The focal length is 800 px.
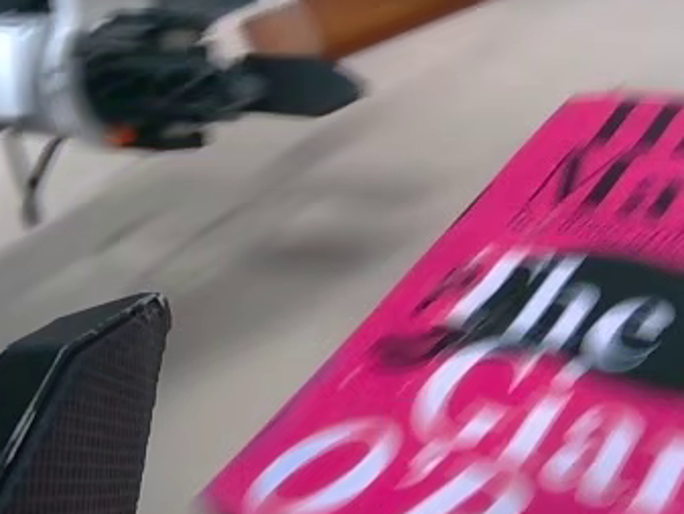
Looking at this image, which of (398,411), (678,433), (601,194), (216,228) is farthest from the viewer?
(216,228)

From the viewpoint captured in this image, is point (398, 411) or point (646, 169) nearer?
point (398, 411)

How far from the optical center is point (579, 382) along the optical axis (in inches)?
8.67

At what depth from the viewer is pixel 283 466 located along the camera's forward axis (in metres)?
0.229

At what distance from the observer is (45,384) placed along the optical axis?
0.071m

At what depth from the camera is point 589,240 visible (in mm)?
266

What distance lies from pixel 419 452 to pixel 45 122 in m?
0.265

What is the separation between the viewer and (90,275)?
18.54 inches

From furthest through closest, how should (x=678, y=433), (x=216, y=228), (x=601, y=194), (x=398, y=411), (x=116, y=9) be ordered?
(x=216, y=228) > (x=116, y=9) > (x=601, y=194) > (x=398, y=411) > (x=678, y=433)

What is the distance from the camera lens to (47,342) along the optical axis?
0.079 metres

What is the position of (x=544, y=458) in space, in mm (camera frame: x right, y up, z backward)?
(52, -52, -205)

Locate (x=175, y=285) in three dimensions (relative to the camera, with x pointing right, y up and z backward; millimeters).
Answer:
(-88, -15, -431)

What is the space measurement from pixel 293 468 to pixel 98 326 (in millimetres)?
154

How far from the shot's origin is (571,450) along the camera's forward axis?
204 mm

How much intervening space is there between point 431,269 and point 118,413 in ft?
0.657

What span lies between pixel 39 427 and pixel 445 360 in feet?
0.606

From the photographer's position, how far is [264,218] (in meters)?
0.455

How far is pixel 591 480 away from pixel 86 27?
301 millimetres

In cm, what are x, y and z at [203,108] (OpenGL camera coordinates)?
(-6.1, 6.5, -35.5)

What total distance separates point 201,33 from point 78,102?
0.066m

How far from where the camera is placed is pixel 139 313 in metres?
0.094

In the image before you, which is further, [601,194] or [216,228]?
[216,228]
